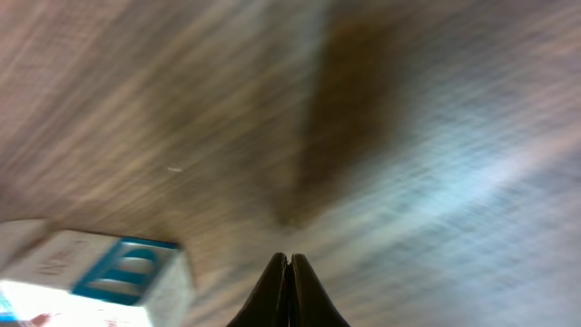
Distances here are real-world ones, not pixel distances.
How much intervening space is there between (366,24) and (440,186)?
0.171ft

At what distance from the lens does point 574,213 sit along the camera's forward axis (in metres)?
0.085

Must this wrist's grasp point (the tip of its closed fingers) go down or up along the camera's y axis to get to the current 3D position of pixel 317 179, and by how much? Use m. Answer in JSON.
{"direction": "up", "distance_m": 0.029}

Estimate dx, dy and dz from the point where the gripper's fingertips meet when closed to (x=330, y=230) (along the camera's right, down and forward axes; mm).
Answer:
(16, -11, 10)

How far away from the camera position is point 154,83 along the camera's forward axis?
9.2cm

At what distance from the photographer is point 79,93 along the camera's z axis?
0.099m

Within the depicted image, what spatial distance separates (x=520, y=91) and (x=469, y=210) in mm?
37

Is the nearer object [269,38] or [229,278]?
[269,38]

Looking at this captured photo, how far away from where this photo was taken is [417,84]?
0.077m

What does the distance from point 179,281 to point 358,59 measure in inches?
4.34

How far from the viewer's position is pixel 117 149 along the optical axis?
0.107 m

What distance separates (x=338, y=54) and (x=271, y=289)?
0.202ft

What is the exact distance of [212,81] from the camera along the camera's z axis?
88mm

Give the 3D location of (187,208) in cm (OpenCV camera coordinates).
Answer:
(-3.9, 1.8, 11.4)

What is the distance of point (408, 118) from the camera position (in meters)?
0.082

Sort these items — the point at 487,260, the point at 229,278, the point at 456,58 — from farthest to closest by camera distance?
the point at 229,278
the point at 487,260
the point at 456,58

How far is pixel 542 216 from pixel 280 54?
91 millimetres

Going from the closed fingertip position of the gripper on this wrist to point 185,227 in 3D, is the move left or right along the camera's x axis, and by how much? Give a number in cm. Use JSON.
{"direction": "left", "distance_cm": 4.1}

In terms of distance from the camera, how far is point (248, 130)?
93 mm

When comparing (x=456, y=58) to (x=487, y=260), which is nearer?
(x=456, y=58)

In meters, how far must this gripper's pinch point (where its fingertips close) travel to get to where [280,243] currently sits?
0.018

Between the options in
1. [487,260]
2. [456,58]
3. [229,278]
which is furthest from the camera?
[229,278]

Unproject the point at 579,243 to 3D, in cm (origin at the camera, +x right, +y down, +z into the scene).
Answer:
(8.8, 2.5, 8.9)

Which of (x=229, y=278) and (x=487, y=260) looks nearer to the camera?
(x=487, y=260)

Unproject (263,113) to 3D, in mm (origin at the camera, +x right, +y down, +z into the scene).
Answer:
(-7, -15, 90)

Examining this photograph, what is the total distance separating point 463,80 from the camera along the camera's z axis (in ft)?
0.245

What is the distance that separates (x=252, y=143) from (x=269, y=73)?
23mm
